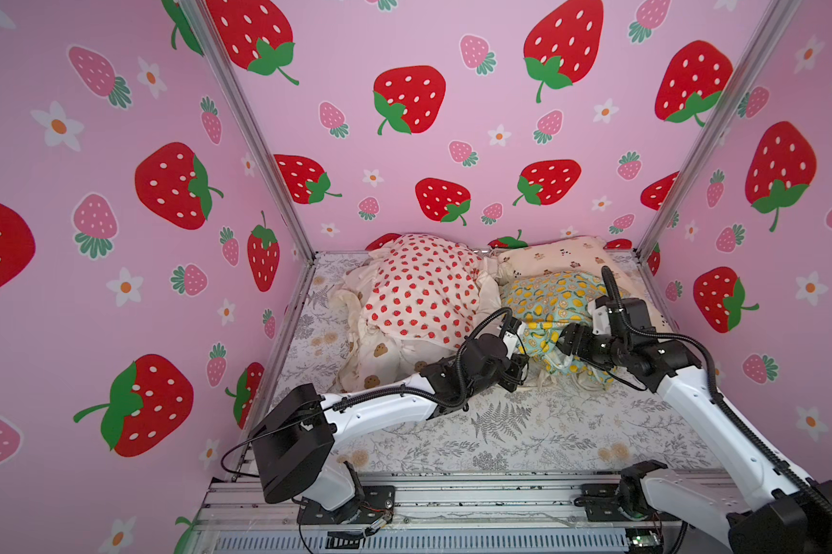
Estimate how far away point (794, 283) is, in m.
0.698
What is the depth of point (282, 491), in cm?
43.1
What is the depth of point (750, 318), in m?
0.815
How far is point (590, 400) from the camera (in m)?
0.905
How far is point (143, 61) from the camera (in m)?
0.616
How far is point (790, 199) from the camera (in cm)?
71.1
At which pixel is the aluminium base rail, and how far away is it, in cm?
(434, 514), 75.0 cm
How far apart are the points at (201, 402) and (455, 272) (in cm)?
65.1
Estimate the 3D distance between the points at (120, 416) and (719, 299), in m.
1.288
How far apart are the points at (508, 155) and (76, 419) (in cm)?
102.8
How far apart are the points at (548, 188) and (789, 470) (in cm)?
86.7
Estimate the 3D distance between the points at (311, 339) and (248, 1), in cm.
80.3
